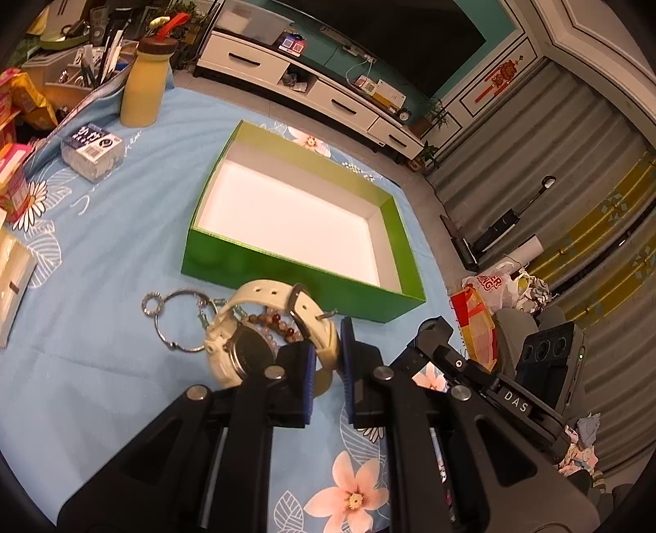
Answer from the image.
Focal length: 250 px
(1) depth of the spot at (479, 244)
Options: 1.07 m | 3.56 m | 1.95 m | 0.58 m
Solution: 1.95 m
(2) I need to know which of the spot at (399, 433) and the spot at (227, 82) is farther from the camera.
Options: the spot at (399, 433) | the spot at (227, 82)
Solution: the spot at (227, 82)
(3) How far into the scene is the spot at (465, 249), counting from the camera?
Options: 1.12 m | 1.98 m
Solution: 1.98 m
